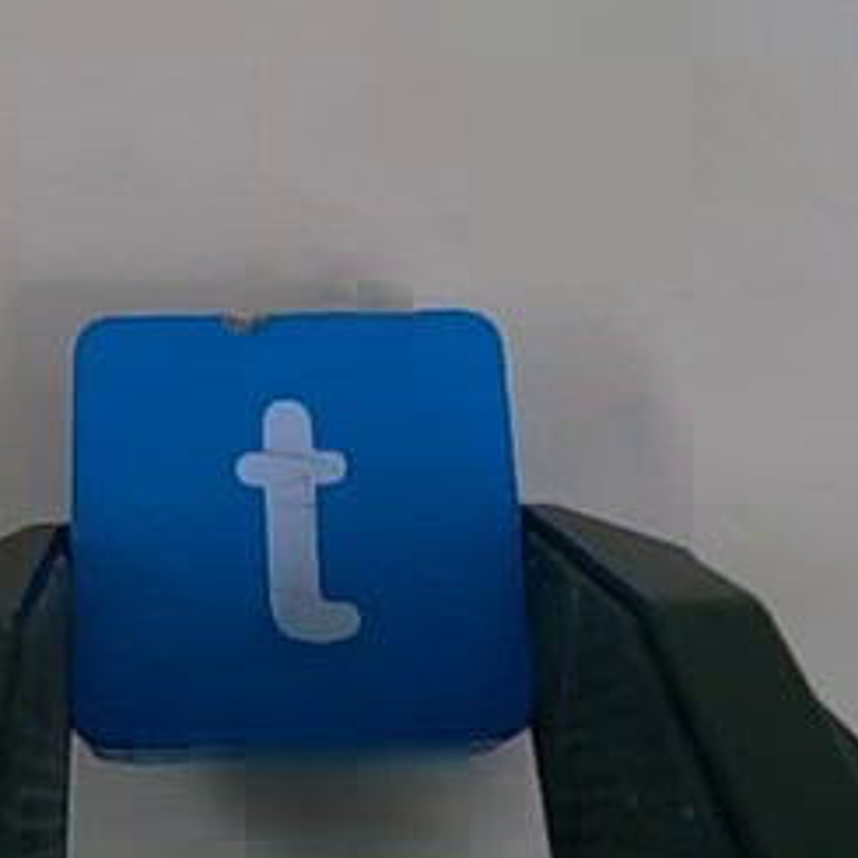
Prompt: For a 2 cm opening, is the blue block at [295, 523] narrow enough? (Y/N)
Response: N.

Prompt: From this vantage point, how far off is the blue block at [295, 523]? No need to be exact.
Response: I'd estimate 10 cm.

